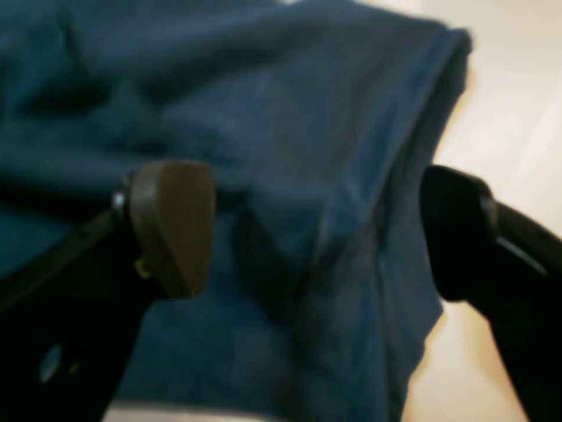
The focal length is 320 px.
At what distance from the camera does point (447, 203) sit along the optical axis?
0.078 m

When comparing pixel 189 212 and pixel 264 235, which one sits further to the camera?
pixel 264 235

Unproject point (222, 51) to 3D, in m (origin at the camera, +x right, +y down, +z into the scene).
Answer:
(-0.030, -0.083, 0.171)

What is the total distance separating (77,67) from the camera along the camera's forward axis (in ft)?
0.530

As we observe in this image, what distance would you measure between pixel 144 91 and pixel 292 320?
13.8cm

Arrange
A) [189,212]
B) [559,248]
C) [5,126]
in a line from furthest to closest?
[5,126] > [189,212] > [559,248]

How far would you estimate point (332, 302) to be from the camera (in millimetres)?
172

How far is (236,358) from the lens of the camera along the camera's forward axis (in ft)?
0.546

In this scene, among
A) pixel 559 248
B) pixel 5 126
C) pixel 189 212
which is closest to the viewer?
pixel 559 248

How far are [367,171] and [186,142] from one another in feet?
0.317

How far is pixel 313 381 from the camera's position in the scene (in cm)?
16.8

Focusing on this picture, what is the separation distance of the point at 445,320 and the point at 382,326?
0.139ft

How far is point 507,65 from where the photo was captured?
0.197 metres

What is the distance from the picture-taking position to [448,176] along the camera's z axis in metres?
0.076

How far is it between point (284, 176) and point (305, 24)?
85 mm

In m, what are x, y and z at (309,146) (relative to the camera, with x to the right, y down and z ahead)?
(0.016, -0.035, 0.176)

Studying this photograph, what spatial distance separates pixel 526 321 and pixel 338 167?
127 mm

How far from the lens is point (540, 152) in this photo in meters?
0.196

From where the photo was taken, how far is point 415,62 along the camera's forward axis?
18.3 centimetres

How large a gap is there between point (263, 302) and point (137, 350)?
0.062 metres

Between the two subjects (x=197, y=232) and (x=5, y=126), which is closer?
(x=197, y=232)

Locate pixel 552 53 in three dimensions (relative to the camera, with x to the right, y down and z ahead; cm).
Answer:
(18.9, -11.0, 20.2)
